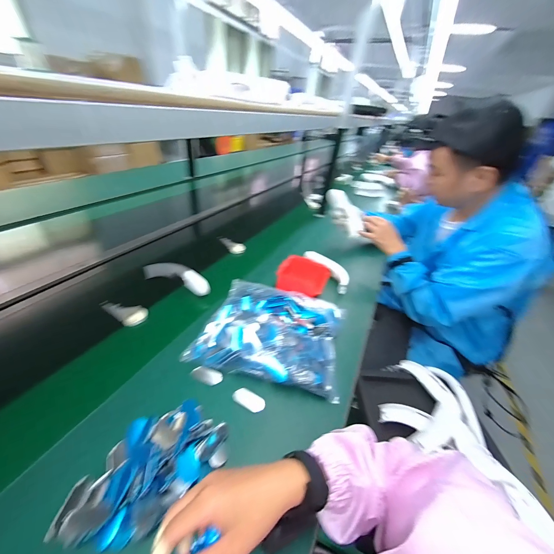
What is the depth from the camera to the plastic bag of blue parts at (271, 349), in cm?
56.9
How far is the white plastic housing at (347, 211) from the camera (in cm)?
90.4
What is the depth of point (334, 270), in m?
0.784
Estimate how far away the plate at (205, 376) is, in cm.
48.5
